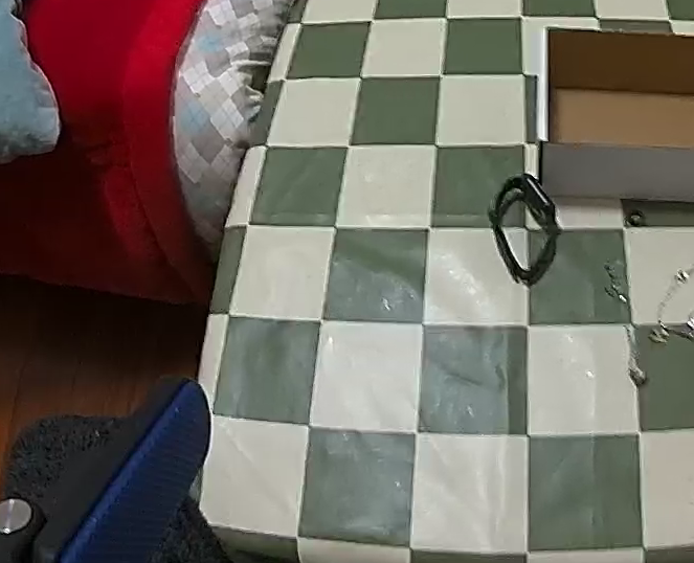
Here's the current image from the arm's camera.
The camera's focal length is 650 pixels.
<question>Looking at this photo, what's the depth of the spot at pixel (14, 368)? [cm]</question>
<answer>107.9 cm</answer>
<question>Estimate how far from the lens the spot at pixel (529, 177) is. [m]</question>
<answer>0.466 m</answer>
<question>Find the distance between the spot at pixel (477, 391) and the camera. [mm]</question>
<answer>440 mm</answer>
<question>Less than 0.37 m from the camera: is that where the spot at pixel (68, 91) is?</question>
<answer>nope</answer>
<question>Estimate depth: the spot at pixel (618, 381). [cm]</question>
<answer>41.8 cm</answer>
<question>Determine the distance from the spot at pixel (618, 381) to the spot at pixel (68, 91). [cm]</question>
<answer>57.4 cm</answer>
